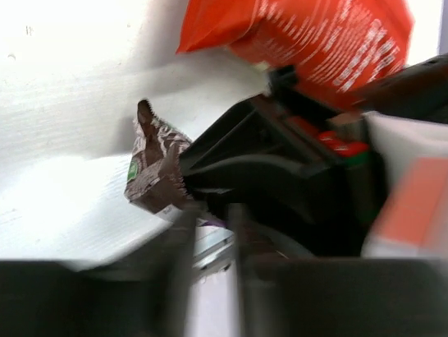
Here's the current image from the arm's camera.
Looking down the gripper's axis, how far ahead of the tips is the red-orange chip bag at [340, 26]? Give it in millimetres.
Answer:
165
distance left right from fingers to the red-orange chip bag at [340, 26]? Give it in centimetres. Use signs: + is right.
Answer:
9.4
